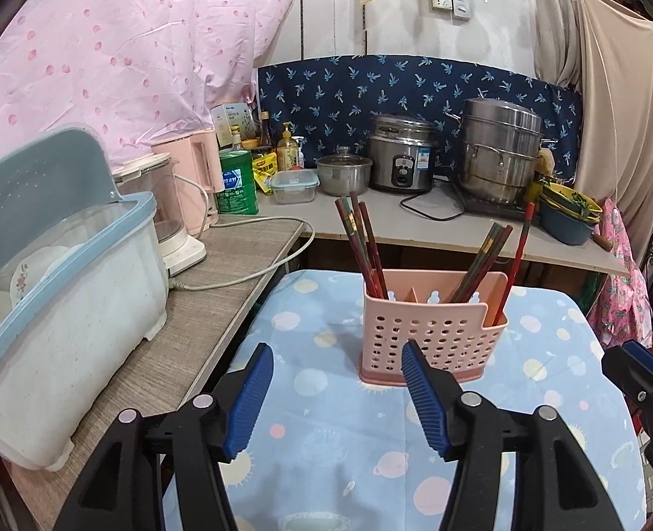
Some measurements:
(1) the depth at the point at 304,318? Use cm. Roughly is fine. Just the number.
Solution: 46
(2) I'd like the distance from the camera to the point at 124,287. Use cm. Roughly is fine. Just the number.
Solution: 26
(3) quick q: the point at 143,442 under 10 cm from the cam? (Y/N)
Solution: Y
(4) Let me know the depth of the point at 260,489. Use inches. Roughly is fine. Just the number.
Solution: 9
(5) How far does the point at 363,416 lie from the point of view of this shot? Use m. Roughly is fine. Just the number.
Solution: 0.30
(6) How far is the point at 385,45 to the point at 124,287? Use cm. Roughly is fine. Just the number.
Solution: 126
